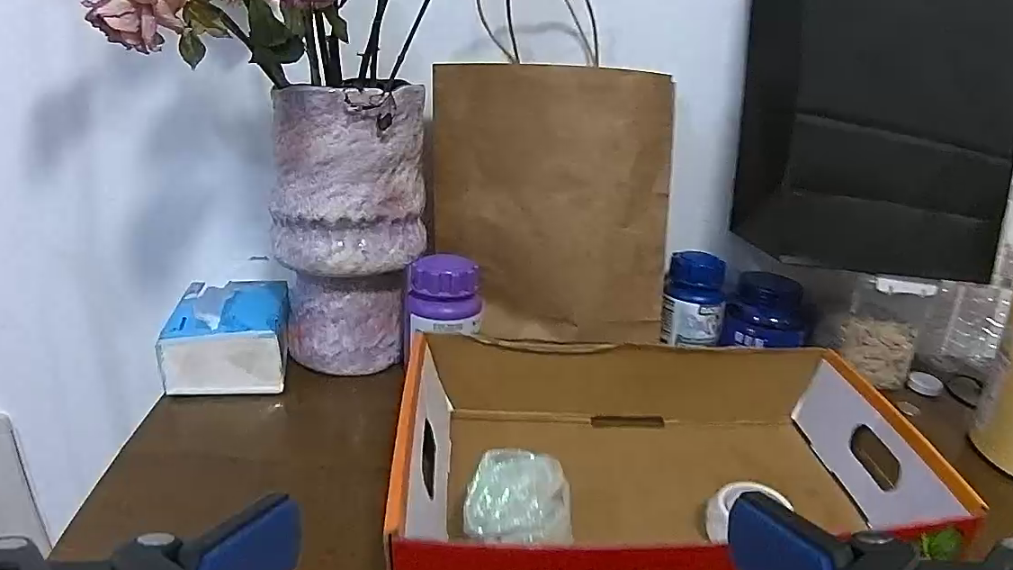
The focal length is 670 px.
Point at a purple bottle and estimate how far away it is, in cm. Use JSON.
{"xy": [442, 303], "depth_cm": 51.5}
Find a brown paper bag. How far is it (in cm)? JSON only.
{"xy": [552, 160], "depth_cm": 52.9}
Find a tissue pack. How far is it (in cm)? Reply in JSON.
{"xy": [222, 343], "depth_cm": 48.3}
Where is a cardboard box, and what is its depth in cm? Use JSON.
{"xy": [647, 429], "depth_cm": 50.4}
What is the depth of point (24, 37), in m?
0.509
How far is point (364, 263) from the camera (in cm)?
49.9
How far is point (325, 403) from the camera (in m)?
0.505
